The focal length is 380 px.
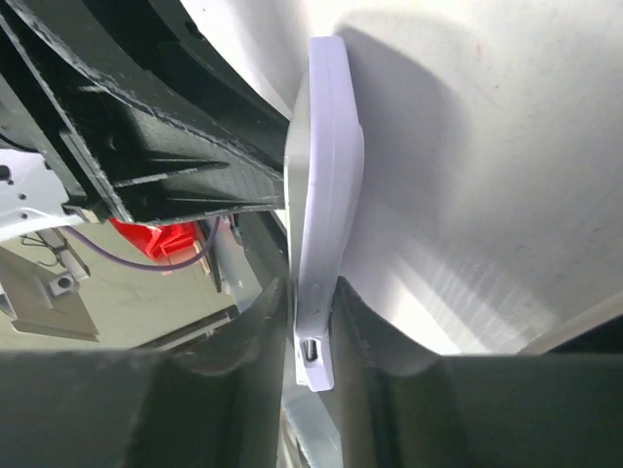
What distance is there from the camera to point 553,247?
8.7cm

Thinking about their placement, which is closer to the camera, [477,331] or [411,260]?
[477,331]

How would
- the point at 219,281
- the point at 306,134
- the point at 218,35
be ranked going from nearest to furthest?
1. the point at 306,134
2. the point at 218,35
3. the point at 219,281

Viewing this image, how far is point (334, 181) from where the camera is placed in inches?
3.77

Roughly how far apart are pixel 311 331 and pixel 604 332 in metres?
0.088

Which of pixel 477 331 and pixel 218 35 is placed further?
pixel 218 35

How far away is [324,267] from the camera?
0.382 feet

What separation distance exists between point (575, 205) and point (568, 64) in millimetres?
28

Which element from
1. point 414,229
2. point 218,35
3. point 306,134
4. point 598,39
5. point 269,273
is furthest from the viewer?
point 269,273

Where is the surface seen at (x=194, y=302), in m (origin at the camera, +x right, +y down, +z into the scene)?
(-0.876, 0.469, 2.805)

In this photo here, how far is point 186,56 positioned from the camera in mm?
154

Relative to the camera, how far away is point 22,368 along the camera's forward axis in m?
0.033

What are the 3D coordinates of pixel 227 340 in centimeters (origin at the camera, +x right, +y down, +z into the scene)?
(-1.9, 2.3, 8.5)

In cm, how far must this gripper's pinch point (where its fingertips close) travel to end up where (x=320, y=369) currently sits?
3.5

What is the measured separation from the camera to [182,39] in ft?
0.499

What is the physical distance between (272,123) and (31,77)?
8.9cm

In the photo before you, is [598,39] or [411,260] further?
[411,260]

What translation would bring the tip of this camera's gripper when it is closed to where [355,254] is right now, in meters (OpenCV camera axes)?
(0.022, -0.010, 0.036)

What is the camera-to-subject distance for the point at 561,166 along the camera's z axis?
0.079 m

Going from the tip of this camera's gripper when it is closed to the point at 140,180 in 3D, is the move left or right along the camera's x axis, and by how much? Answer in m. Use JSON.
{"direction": "left", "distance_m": 0.070}

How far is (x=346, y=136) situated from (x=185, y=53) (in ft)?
0.325

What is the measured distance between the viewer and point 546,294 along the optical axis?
93 mm

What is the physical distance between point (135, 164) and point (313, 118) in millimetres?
97

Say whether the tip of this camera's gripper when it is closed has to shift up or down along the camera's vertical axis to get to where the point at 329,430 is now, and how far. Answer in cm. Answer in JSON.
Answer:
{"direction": "down", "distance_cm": 17.5}

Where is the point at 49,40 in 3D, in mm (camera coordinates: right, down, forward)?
(-82, -61, 116)

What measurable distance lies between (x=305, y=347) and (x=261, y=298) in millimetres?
38

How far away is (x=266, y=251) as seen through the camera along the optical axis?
0.357m
